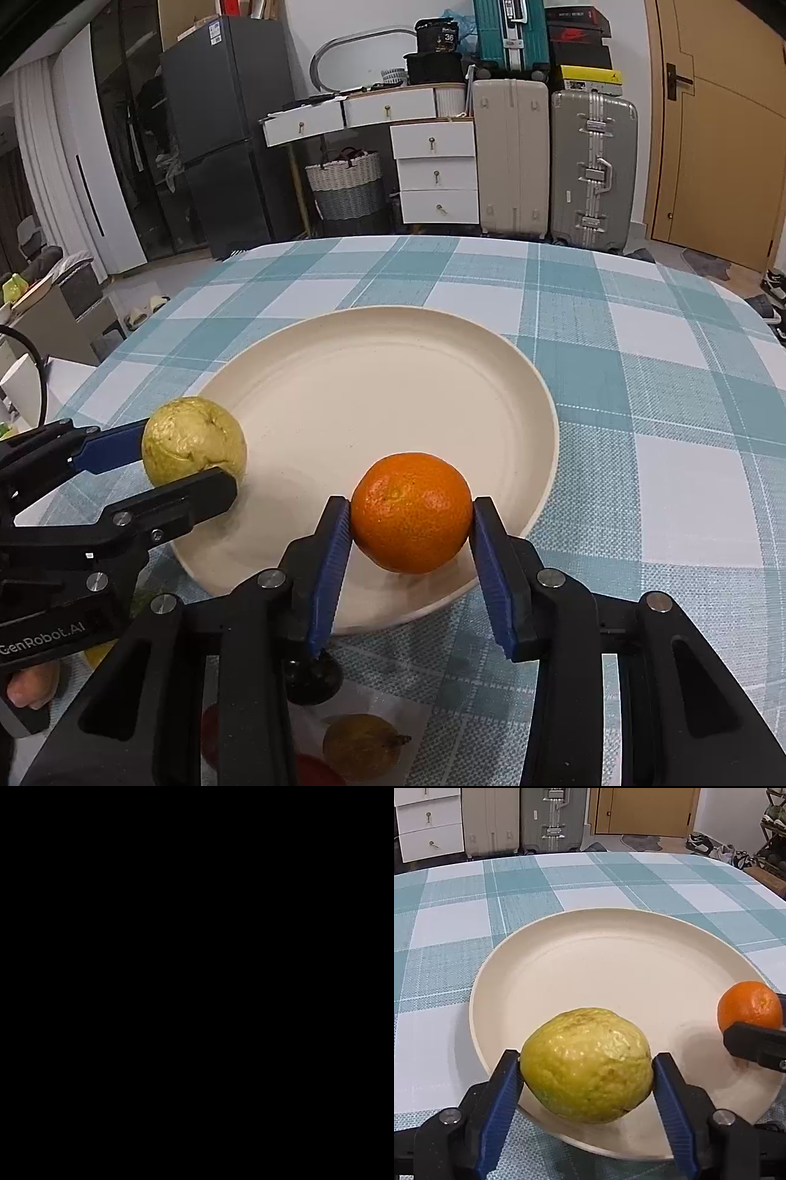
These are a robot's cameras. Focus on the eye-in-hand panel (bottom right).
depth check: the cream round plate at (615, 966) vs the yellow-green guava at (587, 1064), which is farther cream round plate
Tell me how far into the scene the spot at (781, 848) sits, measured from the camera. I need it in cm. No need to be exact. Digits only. 139
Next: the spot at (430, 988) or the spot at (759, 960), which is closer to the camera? spot at (430, 988)
